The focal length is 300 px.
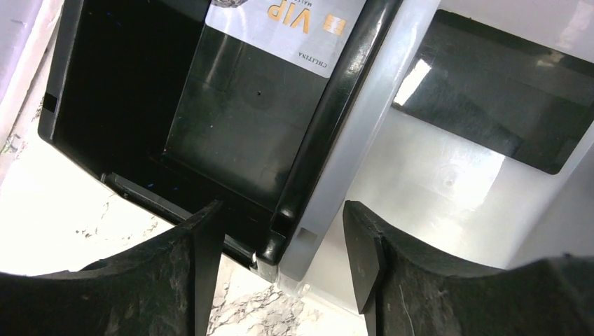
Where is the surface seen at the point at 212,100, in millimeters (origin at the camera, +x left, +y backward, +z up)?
(55, -192, 44)

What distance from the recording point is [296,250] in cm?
11.2

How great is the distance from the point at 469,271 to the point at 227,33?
178mm

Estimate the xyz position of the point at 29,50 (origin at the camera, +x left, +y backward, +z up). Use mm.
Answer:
(199, -222, 89)

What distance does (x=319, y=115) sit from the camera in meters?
0.103

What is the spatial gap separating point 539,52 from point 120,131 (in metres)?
0.219

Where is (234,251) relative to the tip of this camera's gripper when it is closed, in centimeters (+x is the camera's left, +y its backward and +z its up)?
(2.7, -1.0, -2.5)

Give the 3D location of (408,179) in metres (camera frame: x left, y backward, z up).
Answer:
(-0.062, -0.171, -0.005)

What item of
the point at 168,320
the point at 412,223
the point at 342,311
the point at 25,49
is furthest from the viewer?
the point at 25,49

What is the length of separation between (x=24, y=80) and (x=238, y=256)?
221 mm

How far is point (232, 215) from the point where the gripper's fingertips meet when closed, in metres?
0.042

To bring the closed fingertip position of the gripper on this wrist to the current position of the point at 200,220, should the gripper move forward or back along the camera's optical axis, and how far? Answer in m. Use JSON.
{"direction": "back", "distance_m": 0.034}

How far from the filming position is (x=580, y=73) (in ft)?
0.471

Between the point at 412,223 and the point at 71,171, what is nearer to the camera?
the point at 412,223

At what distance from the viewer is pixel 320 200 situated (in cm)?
10.7

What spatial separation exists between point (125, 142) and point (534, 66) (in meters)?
0.218

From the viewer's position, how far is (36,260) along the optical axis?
255 mm

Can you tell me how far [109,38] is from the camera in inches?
5.45

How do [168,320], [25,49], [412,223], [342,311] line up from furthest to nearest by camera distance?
[25,49] → [412,223] → [342,311] → [168,320]

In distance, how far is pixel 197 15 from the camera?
0.588 ft

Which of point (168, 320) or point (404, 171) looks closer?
point (168, 320)

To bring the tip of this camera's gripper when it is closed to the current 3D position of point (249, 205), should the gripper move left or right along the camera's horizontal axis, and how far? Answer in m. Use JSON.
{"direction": "left", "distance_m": 0.025}

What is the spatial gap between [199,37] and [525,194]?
20.7 centimetres

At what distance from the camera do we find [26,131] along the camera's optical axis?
236 mm

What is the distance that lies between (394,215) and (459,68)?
86 millimetres

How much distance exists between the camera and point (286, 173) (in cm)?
18.8
